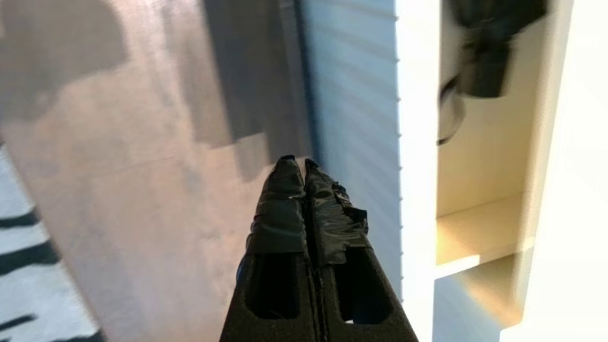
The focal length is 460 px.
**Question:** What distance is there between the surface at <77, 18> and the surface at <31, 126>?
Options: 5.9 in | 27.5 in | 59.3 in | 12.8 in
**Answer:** 5.9 in

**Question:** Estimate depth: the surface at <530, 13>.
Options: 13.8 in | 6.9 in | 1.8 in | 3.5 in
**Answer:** 13.8 in

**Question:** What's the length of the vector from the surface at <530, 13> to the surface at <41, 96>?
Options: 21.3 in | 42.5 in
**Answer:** 21.3 in

